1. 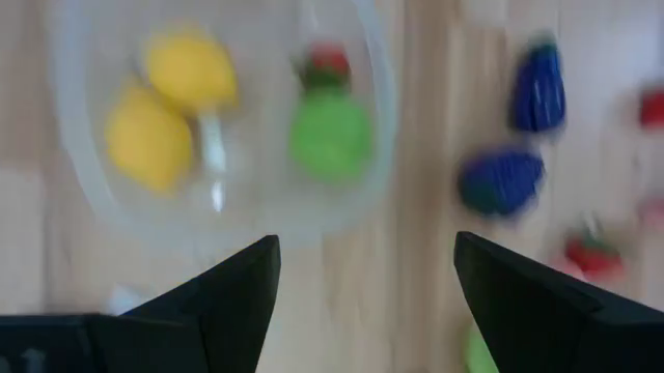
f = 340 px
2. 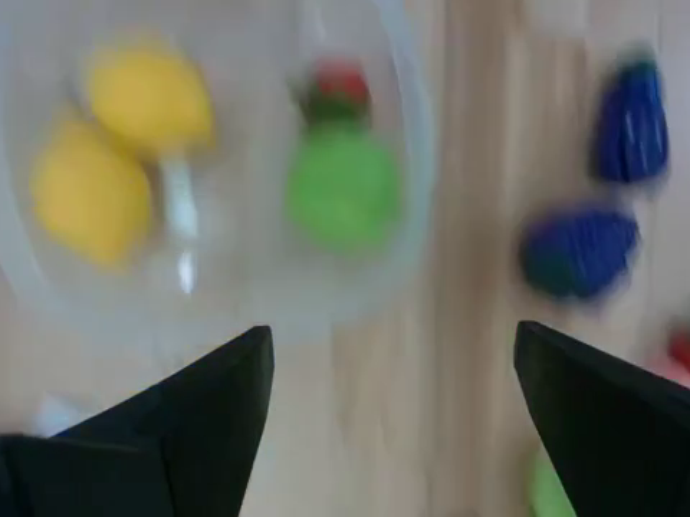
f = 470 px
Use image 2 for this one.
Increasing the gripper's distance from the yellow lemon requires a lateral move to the right.
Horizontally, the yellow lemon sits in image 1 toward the left.
